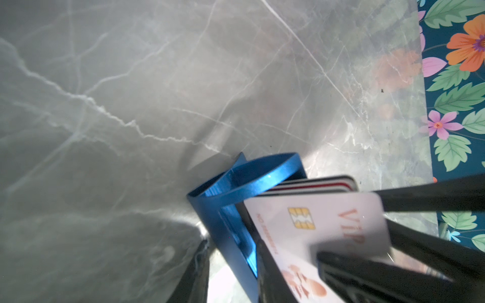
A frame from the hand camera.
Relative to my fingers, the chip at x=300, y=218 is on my right.
